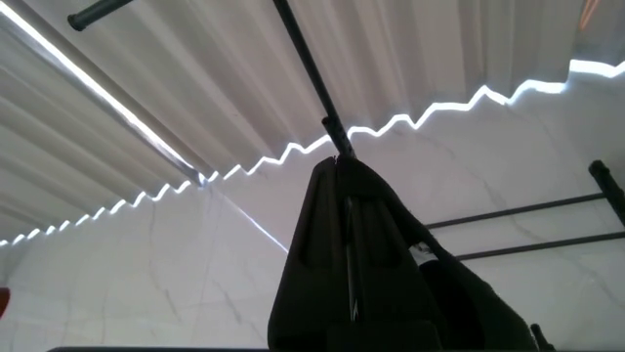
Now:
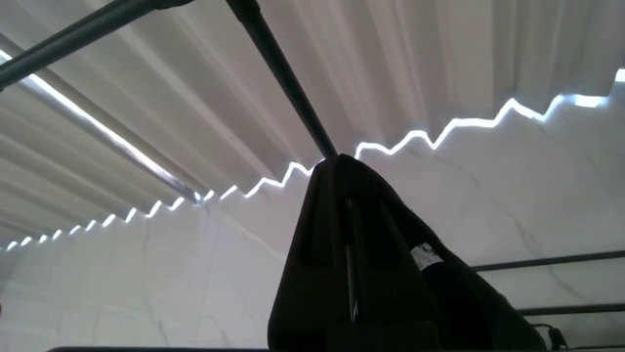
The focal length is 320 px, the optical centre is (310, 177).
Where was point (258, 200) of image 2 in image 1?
[258, 181]
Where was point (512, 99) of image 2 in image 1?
[484, 86]
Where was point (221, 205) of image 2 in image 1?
[223, 186]
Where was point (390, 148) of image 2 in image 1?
[377, 130]
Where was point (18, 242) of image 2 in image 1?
[25, 235]
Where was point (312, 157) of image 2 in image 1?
[308, 137]
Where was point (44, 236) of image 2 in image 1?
[51, 227]
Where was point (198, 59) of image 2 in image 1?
[212, 42]
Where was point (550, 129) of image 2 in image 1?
[517, 112]
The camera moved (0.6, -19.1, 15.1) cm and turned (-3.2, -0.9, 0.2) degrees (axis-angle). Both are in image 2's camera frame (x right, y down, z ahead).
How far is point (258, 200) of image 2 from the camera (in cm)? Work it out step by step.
In image 1: (258, 181)
Lens distortion: small
Without the rotation = (258, 181) rotated by (3.2, 0.9, -0.2) degrees = (263, 163)
Parallax in y = 163 − 200 = -37 px
Pixels from centre = 163 − 177 = -14 px
Depth = (focal length × move down − pixels from centre × move ahead) / parallax = (320 × (-19.1) − (-14) × 15.1) / (-37) = (-6112 − (-211.4)) / (-37) = -5900.6 / (-37) = 159.5 cm
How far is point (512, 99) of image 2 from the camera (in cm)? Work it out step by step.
In image 1: (484, 86)
Lens distortion: small
Without the rotation = (484, 86) rotated by (3.2, 0.9, -0.2) degrees = (493, 65)
Parallax in y = 65 − 99 = -34 px
Pixels from centre = 65 − 177 = -112 px
Depth = (focal length × move down − pixels from centre × move ahead) / parallax = (320 × (-19.1) − (-112) × 15.1) / (-34) = (-6112 − (-1691.2)) / (-34) = -4420.8 / (-34) = 130.0 cm
